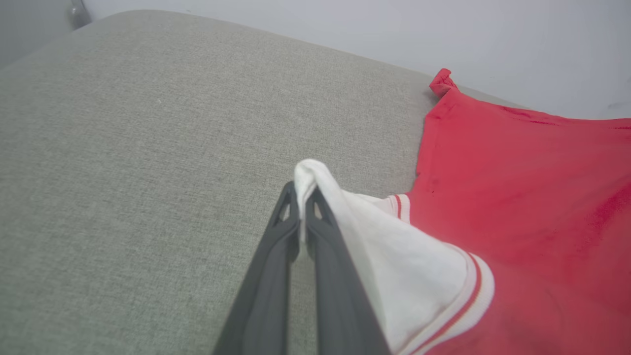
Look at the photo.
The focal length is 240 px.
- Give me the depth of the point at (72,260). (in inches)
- Around 5.5 inches.
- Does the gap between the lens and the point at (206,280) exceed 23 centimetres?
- no
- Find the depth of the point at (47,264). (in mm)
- Its depth is about 135 millimetres.
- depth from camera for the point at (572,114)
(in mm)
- Its depth is about 634 millimetres.
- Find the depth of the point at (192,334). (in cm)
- The depth is 13.4 centimetres.
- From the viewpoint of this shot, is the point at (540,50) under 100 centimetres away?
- yes
